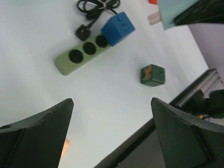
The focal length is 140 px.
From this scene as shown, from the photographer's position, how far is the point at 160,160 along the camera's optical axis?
425mm

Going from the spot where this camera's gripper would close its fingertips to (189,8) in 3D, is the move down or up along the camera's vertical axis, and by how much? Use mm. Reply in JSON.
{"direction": "up", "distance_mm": 107}

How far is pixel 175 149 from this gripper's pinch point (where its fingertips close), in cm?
7.7

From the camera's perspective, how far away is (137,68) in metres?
0.465

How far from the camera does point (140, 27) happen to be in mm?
517

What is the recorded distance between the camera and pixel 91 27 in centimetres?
41.6

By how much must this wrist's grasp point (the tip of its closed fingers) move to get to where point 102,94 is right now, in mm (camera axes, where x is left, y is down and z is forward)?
(28, 8, 238)

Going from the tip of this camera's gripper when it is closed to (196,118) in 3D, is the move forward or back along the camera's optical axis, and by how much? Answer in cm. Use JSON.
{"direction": "back", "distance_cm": 6.0}

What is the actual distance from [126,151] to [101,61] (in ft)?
0.880

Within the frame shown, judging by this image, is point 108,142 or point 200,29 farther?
point 200,29

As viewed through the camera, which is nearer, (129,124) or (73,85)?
(73,85)

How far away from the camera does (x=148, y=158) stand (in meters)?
0.405

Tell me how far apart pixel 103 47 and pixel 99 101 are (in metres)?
0.151

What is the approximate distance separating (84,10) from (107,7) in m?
0.084

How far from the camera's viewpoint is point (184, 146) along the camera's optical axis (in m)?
0.082

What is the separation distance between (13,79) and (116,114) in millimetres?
265

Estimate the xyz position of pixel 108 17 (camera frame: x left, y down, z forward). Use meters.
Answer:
(0.015, -0.226, 0.455)

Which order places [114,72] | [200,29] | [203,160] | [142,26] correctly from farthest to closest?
[200,29]
[142,26]
[114,72]
[203,160]

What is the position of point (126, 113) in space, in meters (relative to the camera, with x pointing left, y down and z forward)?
(-0.039, 0.084, 0.409)

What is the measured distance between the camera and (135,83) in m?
0.448

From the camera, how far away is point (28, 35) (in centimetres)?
32.7

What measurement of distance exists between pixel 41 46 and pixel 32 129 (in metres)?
0.316

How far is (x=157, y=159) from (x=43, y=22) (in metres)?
0.510

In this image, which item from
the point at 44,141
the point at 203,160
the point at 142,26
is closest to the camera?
the point at 203,160

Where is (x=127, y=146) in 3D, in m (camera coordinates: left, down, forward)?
(-0.041, 0.176, 0.392)

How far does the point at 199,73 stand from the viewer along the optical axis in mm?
639

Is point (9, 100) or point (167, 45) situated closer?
point (9, 100)
